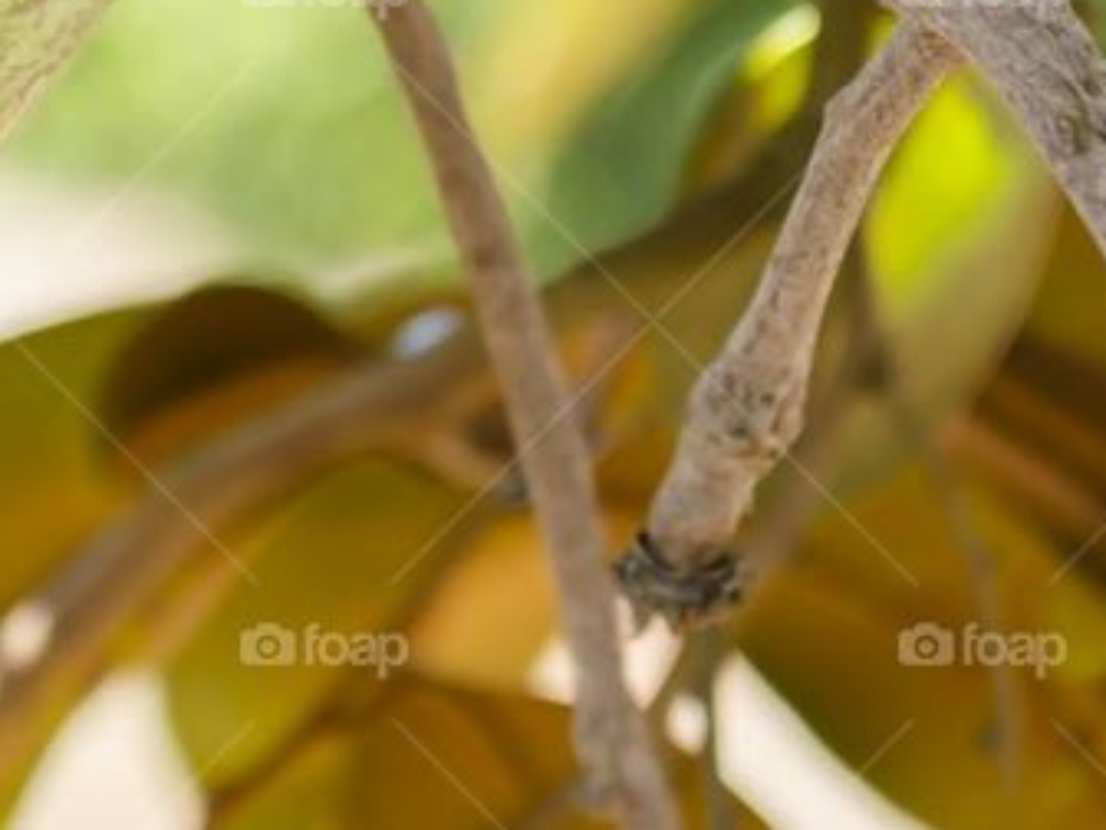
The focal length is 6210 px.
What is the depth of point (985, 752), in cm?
46.7
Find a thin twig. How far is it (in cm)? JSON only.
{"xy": [778, 337], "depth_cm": 30.0}
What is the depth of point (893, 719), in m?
0.475
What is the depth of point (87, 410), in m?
0.484
